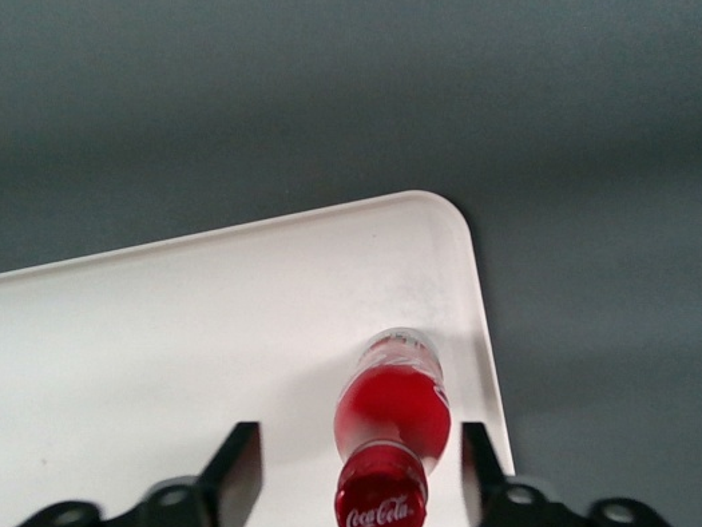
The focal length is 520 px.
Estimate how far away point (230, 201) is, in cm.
33.1
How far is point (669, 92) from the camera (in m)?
0.32
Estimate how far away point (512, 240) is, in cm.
32.6
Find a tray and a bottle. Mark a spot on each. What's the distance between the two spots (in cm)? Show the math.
Tray: at (104, 368), depth ≈ 33.7 cm
Bottle: at (393, 415), depth ≈ 20.3 cm
Difference in the image plane ≈ 18.8 cm
Depth difference = 33.7 - 20.3 = 13.4 cm
Total distance = √(difference in the image plane² + depth difference²) = √(18.8² + 13.4²) = 23.1 cm
